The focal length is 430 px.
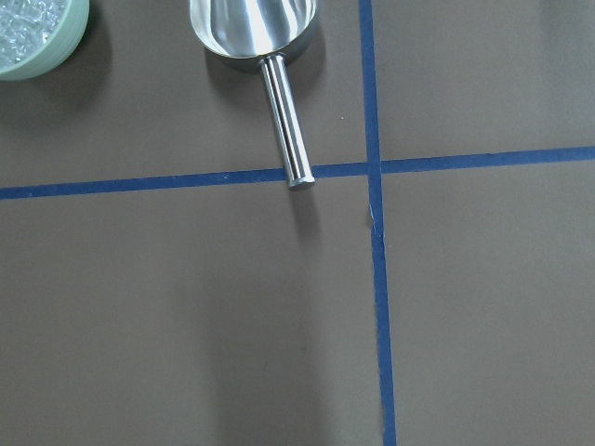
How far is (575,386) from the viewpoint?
1.025ft

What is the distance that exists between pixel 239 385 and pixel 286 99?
22.1cm

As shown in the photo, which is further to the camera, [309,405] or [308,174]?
[309,405]

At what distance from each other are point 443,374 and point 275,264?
0.152 m

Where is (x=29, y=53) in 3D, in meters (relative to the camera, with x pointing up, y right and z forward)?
(0.129, -0.206, 0.327)

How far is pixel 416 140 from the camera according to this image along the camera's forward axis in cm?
33.1

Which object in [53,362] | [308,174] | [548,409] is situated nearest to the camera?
[308,174]

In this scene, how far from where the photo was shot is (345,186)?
336mm

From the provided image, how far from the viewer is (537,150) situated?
32.1 centimetres

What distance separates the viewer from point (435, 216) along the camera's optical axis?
328 mm

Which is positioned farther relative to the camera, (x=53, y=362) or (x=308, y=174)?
(x=53, y=362)

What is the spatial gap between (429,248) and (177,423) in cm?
24.3

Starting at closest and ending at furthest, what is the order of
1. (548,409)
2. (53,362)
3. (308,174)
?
1. (308,174)
2. (548,409)
3. (53,362)

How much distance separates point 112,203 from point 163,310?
0.098 metres

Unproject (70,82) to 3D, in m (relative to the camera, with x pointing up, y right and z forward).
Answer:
(0.118, -0.194, 0.364)

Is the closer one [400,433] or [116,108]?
[400,433]

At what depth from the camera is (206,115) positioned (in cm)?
35.0

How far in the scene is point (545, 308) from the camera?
0.317 m

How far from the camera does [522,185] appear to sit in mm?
321

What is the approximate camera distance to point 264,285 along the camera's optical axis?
340 millimetres

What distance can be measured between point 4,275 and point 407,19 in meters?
0.393

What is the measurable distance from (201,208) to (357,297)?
143mm

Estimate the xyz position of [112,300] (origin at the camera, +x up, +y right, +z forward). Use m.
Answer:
(-0.065, -0.154, 0.354)
